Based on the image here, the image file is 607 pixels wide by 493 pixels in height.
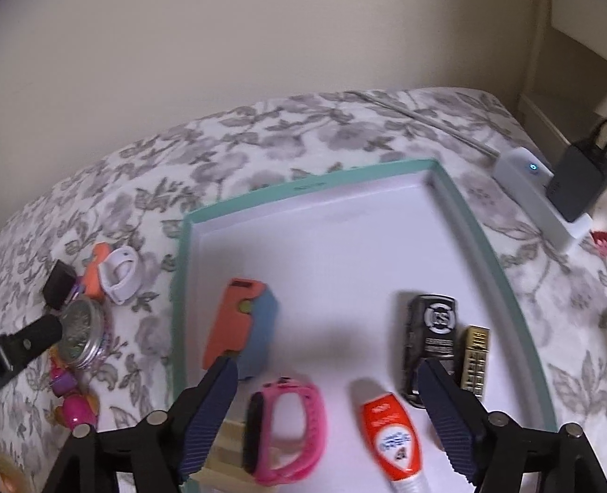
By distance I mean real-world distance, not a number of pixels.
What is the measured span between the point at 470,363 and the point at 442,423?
86 mm

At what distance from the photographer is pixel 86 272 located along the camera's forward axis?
25.5cm

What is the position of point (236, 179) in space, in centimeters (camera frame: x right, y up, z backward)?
(-7.3, 7.4, -30.4)

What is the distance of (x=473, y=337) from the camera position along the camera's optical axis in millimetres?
148

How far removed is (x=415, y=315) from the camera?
0.540 ft

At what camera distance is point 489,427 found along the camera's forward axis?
0.182 feet

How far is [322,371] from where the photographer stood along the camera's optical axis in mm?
175

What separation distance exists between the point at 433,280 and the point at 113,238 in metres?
0.35

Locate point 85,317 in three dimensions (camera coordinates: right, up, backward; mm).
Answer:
(-210, -58, -212)

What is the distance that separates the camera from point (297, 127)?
343 millimetres

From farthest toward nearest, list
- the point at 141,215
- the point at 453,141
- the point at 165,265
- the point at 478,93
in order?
the point at 478,93
the point at 141,215
the point at 453,141
the point at 165,265

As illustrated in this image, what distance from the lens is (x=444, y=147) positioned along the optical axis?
0.28 metres

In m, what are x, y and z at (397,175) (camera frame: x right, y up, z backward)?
(0.082, 0.065, -0.243)

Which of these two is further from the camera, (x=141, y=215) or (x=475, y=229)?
(x=141, y=215)

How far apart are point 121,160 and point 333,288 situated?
0.44 metres

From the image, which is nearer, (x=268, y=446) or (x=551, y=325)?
(x=268, y=446)

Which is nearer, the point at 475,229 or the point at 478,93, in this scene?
the point at 475,229

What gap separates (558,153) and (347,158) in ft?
1.07

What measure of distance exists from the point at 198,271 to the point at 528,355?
0.863ft

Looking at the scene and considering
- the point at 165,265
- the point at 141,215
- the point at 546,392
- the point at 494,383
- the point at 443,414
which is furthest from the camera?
the point at 141,215

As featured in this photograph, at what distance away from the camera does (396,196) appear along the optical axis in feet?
0.81

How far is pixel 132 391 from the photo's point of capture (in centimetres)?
19.0

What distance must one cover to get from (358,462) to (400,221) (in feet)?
0.61
